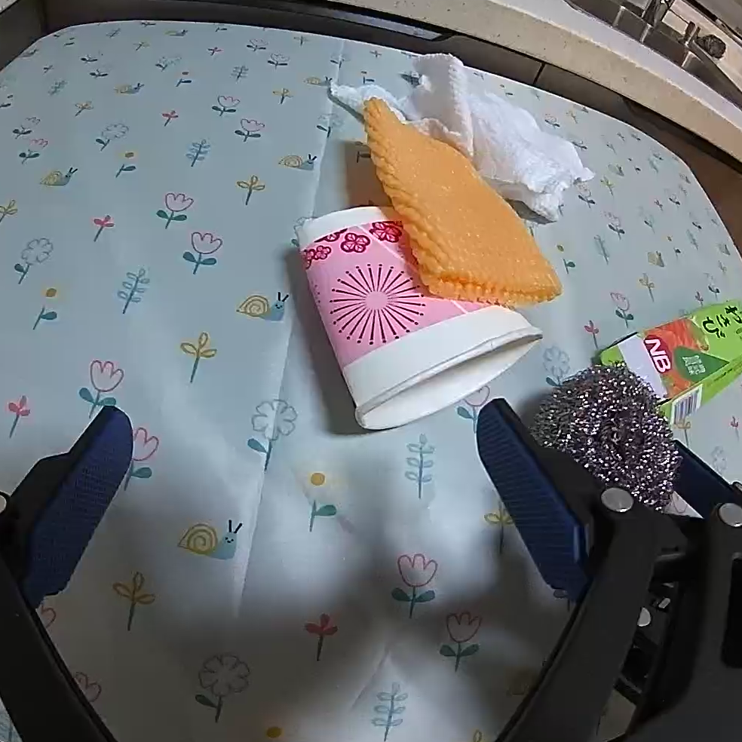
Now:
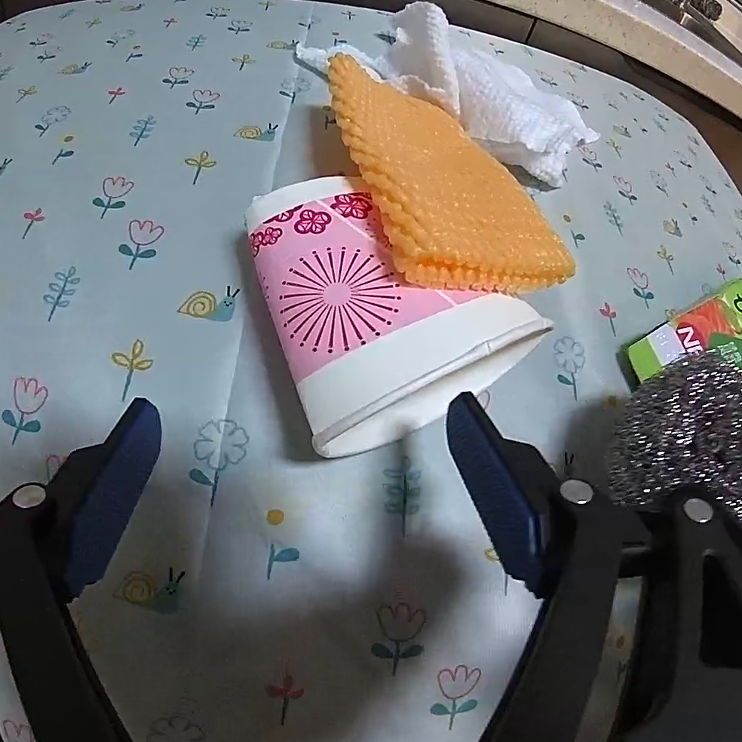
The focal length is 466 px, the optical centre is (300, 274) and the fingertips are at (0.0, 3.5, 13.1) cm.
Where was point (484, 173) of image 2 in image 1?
[491, 209]
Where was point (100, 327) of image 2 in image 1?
[168, 321]
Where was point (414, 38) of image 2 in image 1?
[436, 87]
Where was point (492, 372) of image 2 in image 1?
[495, 368]
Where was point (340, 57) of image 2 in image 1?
[374, 102]
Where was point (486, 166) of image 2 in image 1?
[493, 202]
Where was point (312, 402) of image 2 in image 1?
[355, 382]
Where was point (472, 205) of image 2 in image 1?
[481, 235]
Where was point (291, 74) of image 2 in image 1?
[326, 109]
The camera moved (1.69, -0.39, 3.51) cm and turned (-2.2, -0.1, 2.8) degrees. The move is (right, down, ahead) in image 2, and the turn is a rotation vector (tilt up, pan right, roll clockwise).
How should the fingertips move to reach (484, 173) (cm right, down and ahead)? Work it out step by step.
Match in image 1: (491, 209)
Lens distortion: too large to triangulate
Depth by eye ≈ 16.4 cm
Right of the camera ≈ 7.0 cm
Down from the camera ≈ -3.8 cm
Offset = (right, down, depth) - fingertips = (7.0, -3.8, 16.4) - (0.0, 3.5, 13.1) = (7.0, -7.3, 3.3) cm
Is that point where the fingertips would close? no
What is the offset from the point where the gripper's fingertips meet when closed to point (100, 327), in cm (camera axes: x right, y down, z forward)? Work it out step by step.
Match in image 1: (168, 321)
Lens distortion: too large to triangulate
Depth by eye ≈ 15.1 cm
Right of the camera ≈ -7.0 cm
Down from the camera ≈ 1.8 cm
Offset = (right, down, depth) - fingertips = (-7.0, 1.8, 15.1) - (0.0, 3.5, 13.1) = (-7.0, -1.7, 2.0) cm
Is that point where the fingertips would close? no
